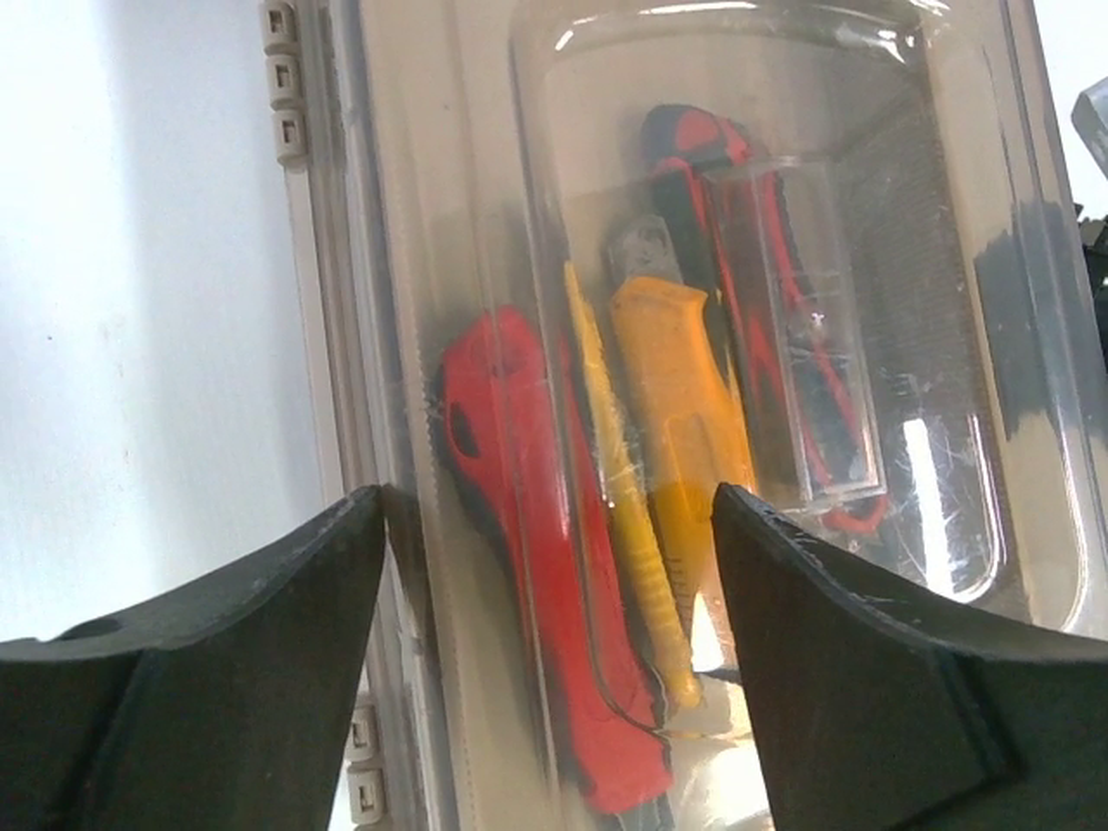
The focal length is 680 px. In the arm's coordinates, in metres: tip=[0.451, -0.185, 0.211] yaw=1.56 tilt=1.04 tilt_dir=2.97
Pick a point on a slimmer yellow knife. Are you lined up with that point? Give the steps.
Slimmer yellow knife: pixel (636, 544)
Where the gripper would land, going straight down: (525, 497)
Gap right in the picture ≈ 0.031 m
Gap up in the picture ≈ -0.013 m
Picture right, in the arm's axes = (cos(yaw), sin(yaw)) = (cos(1.56), sin(1.56)) = (0.011, 1.000)
Picture up, in the arm's axes = (-sin(yaw), cos(yaw)) = (-1.000, 0.011)
Move = gap right * picture right + gap up * picture up = 0.031 * (0.011, 1.000) + (-0.013) * (-1.000, 0.011) = (0.013, 0.031) m
Target = tip + move = (0.451, -0.185) + (0.013, 0.031) = (0.464, -0.154) m
Distance to move = sqrt(0.013^2 + 0.031^2) = 0.034 m
Lined up (within 0.02 m)? 0.034 >= 0.02, so no
